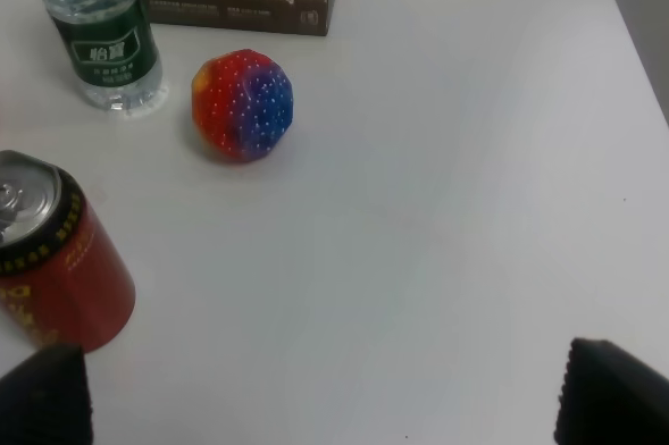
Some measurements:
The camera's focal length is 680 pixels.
> Would a straight-line move of 20 cm from the gripper's fingertips be too short to reach the bottle?
A) Yes B) No
A) Yes
> Hey, the place where the bottle seen at [98, 22] is: how would the ball seen at [242, 105] have to move to get there, in the camera's left/right, up/down and forward/back?
A) 9.1 cm right / 5.4 cm up / 1.2 cm forward B) 9.1 cm right / 5.4 cm down / 1.2 cm forward C) 9.1 cm left / 5.4 cm down / 1.2 cm forward D) 9.1 cm left / 5.4 cm up / 1.2 cm forward
D) 9.1 cm left / 5.4 cm up / 1.2 cm forward
